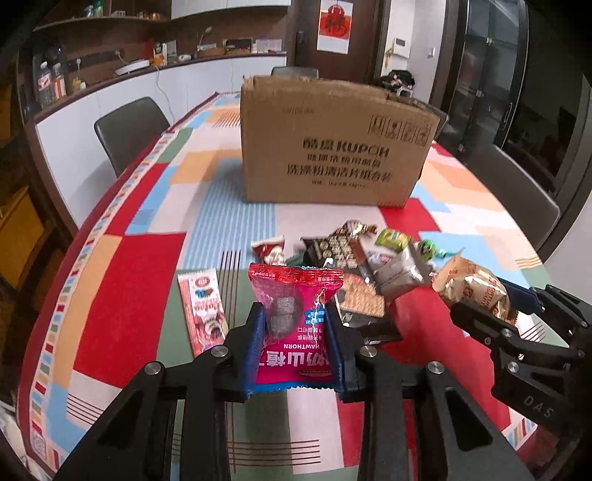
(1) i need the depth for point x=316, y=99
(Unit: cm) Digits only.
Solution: 18.5
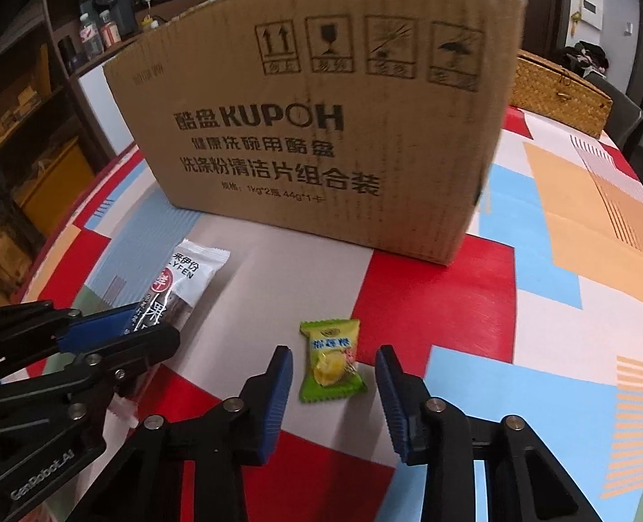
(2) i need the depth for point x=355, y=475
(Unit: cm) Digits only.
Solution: 9.6
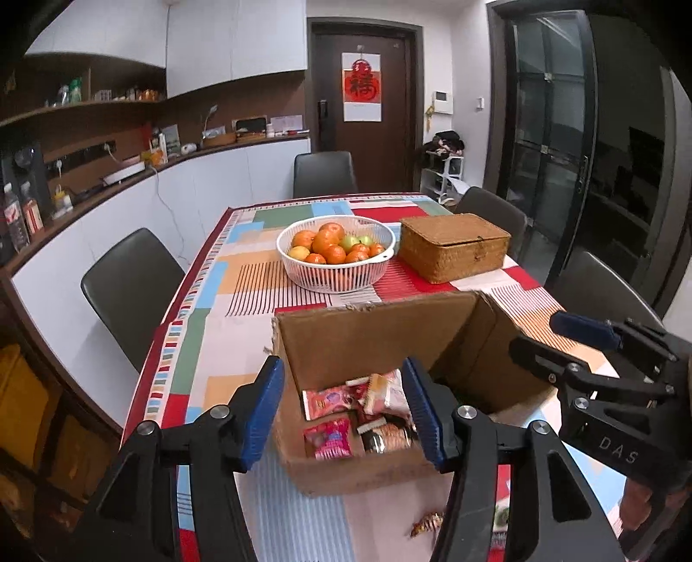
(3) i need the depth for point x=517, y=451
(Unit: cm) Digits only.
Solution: 6.3
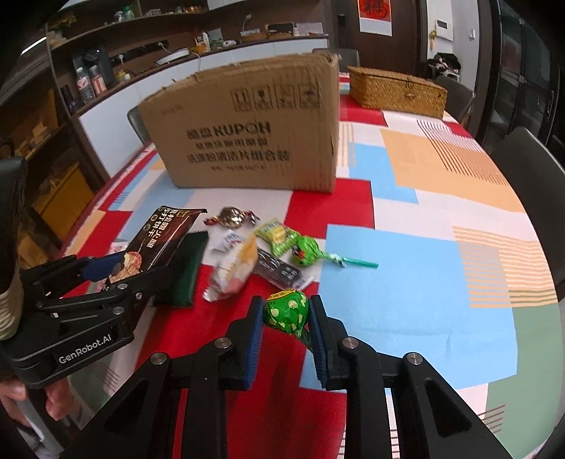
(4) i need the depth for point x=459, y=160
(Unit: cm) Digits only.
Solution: 27.5
